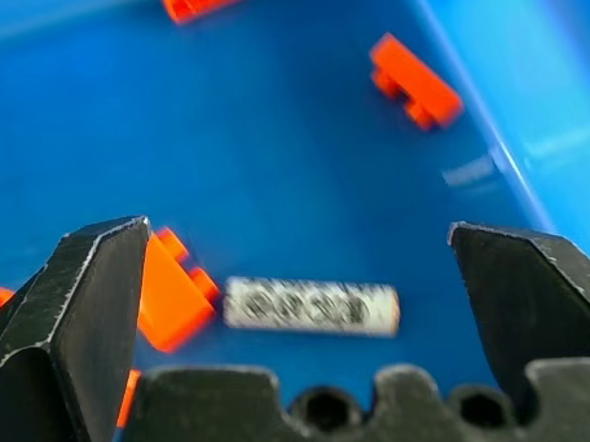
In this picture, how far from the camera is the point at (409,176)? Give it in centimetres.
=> Its depth is about 16.3 cm.
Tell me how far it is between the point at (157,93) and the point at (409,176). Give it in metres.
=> The distance is about 0.089 m.
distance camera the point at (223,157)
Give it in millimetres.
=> That's 165 mm.
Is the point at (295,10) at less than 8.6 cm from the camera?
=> no
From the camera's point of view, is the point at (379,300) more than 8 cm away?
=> yes
